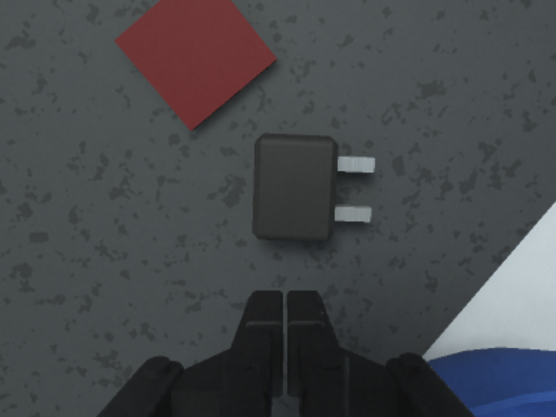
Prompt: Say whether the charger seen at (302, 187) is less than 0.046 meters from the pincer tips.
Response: No

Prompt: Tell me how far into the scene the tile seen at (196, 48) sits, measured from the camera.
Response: About 0.187 meters

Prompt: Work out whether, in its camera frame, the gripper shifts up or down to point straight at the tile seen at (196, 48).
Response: Up

